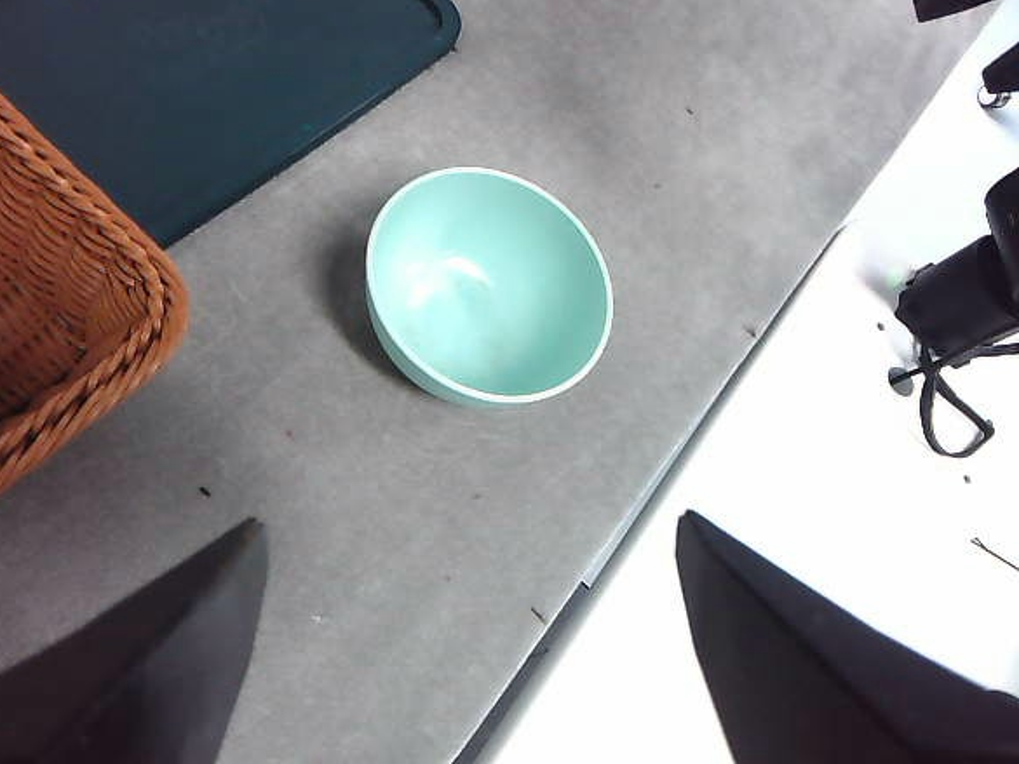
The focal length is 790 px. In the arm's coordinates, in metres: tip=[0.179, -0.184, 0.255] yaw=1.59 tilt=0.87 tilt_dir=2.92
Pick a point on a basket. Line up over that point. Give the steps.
Basket: pixel (9, 261)
Going straight down, the gripper lands at: (319, 678)
Error right in the image ≈ -0.146 m
Error up in the image ≈ 0.156 m
Image right, in the arm's axes = (cos(yaw), sin(yaw)) = (cos(1.59), sin(1.59)) = (-0.019, 1.000)
Image up, in the arm's axes = (-sin(yaw), cos(yaw)) = (-1.000, -0.019)
Move = error right × image right + error up × image up = -0.146 × (-0.019, 1.000) + 0.156 × (-1.000, -0.019) = (-0.153, -0.149) m
New position = tip + move = (0.179, -0.184) + (-0.153, -0.149) = (0.026, -0.333) m
Distance to move = √((-0.153)² + (-0.149)²) = 0.214 m
Already lined up (within 0.02 m)? 0.214 ≥ 0.02, so no
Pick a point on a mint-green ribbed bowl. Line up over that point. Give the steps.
Mint-green ribbed bowl: pixel (492, 286)
Going straight down, the gripper lands at: (319, 678)
Error right in the image ≈ 0.072 m
Error up in the image ≈ 0.193 m
Image right, in the arm's axes = (cos(yaw), sin(yaw)) = (cos(1.59), sin(1.59)) = (-0.019, 1.000)
Image up, in the arm's axes = (-sin(yaw), cos(yaw)) = (-1.000, -0.019)
Move = error right × image right + error up × image up = 0.072 × (-0.019, 1.000) + 0.193 × (-1.000, -0.019) = (-0.194, 0.068) m
New position = tip + move = (0.179, -0.184) + (-0.194, 0.068) = (-0.015, -0.116) m
Distance to move = √((-0.194)² + 0.068²) = 0.206 m
Already lined up (within 0.02 m)? 0.206 ≥ 0.02, so no
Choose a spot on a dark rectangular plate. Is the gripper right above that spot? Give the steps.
Dark rectangular plate: pixel (202, 51)
Going straight down, the gripper lands at: (319, 678)
Error right in the image ≈ -0.090 m
Error up in the image ≈ 0.301 m
Image right, in the arm's axes = (cos(yaw), sin(yaw)) = (cos(1.59), sin(1.59)) = (-0.019, 1.000)
Image up, in the arm's axes = (-sin(yaw), cos(yaw)) = (-1.000, -0.019)
Move = error right × image right + error up × image up = -0.090 × (-0.019, 1.000) + 0.301 × (-1.000, -0.019) = (-0.299, -0.096) m
New position = tip + move = (0.179, -0.184) + (-0.299, -0.096) = (-0.120, -0.280) m
Distance to move = √((-0.299)² + (-0.096)²) = 0.314 m
Lined up (within 0.02 m)? 0.314 ≥ 0.02, so no
